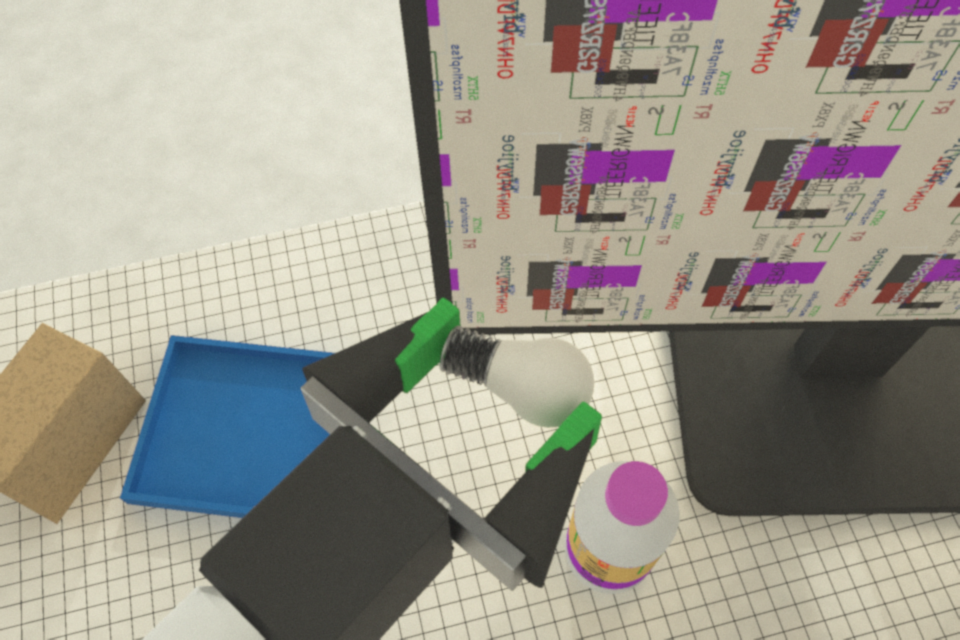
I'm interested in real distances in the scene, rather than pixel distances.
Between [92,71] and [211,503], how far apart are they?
1.517m

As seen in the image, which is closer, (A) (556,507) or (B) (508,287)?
(A) (556,507)

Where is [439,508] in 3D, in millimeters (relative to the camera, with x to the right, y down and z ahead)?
(-11, 52, 250)

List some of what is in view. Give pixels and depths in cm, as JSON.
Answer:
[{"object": "bottle", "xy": [620, 526], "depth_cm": 45.8}, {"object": "tray", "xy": [222, 427], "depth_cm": 59.8}]

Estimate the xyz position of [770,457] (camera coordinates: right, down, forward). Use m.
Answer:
(0.187, 0.088, 0.576)

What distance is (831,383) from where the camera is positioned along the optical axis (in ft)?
1.965

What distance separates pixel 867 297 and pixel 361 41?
5.027ft

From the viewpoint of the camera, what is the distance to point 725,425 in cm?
58.6

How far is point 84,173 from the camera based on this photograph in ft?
5.550

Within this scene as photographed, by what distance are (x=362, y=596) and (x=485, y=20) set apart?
18.8 cm

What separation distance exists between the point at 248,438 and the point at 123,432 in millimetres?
85

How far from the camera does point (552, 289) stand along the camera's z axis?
46.7 centimetres

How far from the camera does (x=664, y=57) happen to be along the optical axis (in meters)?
0.318

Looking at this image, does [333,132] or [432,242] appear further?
[333,132]

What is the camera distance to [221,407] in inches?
23.81

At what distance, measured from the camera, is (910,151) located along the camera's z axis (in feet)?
1.205

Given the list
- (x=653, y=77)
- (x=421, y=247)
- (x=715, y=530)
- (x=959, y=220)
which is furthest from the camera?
(x=421, y=247)

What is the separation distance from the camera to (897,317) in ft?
1.642
